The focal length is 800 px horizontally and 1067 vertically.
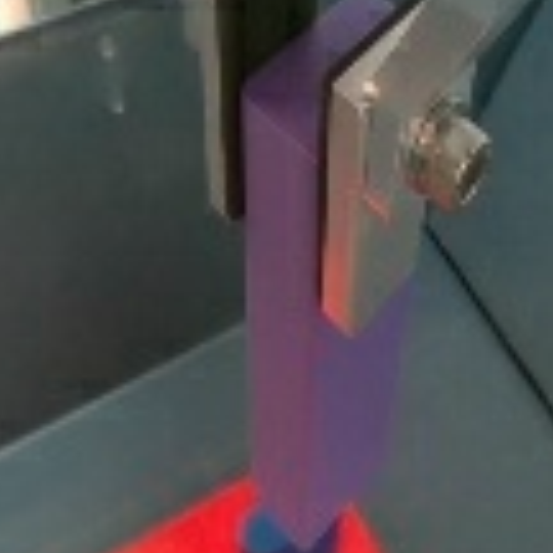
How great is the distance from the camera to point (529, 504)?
402 millimetres

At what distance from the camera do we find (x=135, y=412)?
42.3 cm

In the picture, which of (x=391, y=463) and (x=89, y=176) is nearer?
(x=89, y=176)

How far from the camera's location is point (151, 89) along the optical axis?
382 mm

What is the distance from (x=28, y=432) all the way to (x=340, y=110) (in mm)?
330

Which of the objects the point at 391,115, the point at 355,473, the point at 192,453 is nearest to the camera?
the point at 391,115

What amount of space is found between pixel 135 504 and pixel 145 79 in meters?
0.155

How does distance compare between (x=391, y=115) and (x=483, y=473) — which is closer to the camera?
(x=391, y=115)

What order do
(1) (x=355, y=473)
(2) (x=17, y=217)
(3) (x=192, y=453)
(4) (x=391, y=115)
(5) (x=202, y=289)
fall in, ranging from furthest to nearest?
(5) (x=202, y=289), (3) (x=192, y=453), (2) (x=17, y=217), (1) (x=355, y=473), (4) (x=391, y=115)

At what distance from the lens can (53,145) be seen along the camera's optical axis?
36.9 centimetres

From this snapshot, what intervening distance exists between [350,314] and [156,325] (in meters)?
0.295

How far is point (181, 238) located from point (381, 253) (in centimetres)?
28.7

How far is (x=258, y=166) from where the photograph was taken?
0.149 m

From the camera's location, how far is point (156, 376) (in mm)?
436

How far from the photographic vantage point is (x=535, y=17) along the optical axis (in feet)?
1.539

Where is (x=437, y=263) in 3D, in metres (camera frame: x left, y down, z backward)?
(-0.098, -0.005, -0.488)

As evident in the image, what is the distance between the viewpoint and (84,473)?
40.2 cm

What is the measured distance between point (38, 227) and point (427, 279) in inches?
8.98

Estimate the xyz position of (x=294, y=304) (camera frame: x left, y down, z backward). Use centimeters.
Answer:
(-0.4, 0.4, -16.2)

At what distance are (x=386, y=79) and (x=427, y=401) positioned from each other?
329mm

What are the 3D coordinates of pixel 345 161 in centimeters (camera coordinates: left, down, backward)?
(-1.1, -1.3, -12.8)

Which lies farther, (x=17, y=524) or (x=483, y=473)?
(x=483, y=473)

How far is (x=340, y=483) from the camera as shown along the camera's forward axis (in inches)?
8.04
